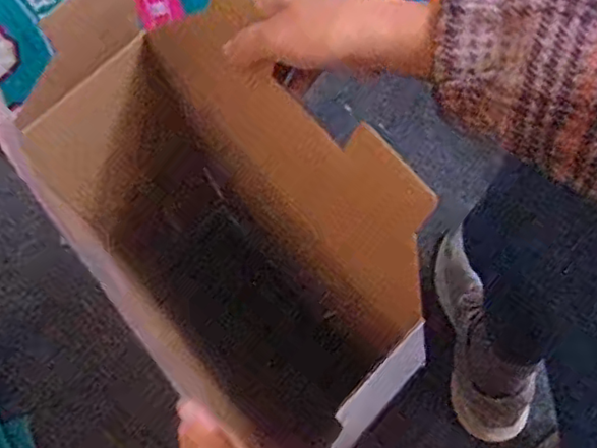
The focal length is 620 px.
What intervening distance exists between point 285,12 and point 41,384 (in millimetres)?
596

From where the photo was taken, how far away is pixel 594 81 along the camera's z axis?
29.7 cm

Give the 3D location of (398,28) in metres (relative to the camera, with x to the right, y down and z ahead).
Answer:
(0.055, -0.105, 0.340)

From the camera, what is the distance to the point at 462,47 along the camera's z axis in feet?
1.093

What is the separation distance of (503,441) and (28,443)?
550 mm

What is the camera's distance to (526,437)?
677 millimetres

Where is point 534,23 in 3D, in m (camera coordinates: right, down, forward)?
(0.118, -0.099, 0.309)

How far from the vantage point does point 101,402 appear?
78.6 cm

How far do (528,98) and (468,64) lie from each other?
1.52 inches

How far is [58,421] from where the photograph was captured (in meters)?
0.761

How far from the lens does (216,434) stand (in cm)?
33.3

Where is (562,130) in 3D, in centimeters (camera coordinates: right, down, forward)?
(13.7, -4.8, 31.8)

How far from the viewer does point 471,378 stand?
0.684 metres

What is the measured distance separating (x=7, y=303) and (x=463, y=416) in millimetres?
581

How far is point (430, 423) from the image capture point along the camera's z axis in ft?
2.315

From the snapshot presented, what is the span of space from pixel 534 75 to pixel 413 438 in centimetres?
51.2

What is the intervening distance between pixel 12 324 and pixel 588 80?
2.391ft

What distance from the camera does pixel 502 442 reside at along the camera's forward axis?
0.686 meters
